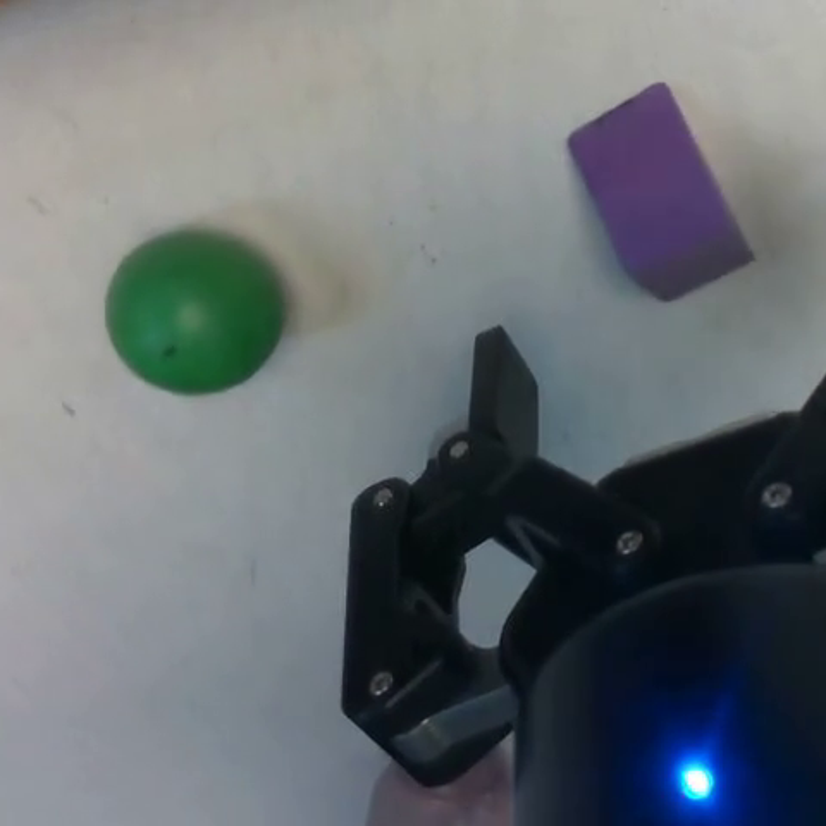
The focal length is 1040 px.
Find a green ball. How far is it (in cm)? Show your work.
Location: (195, 302)
Edge pixels: (196, 229), (196, 393)
Size in pixels = 393 - 229 = 164 px
Actual size ~ 4.2 cm
Depth = focal length * actual size / size in pixels = 1040 * 4.2 / 164 = 26.6 cm
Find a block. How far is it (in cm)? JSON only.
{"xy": [673, 231], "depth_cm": 26.0}
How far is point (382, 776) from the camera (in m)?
0.435
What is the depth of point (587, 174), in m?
0.270
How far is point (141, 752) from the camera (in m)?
0.434
